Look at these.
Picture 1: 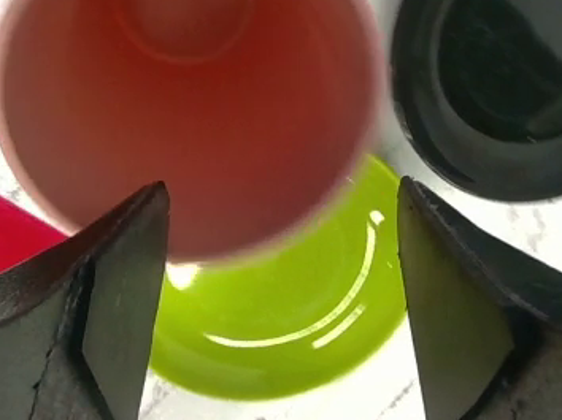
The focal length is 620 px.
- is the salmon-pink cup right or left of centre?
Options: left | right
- left
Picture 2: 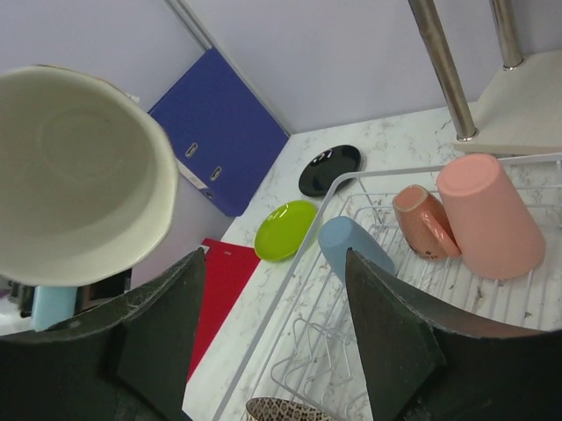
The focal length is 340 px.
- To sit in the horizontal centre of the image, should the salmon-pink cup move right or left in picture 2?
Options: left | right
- left
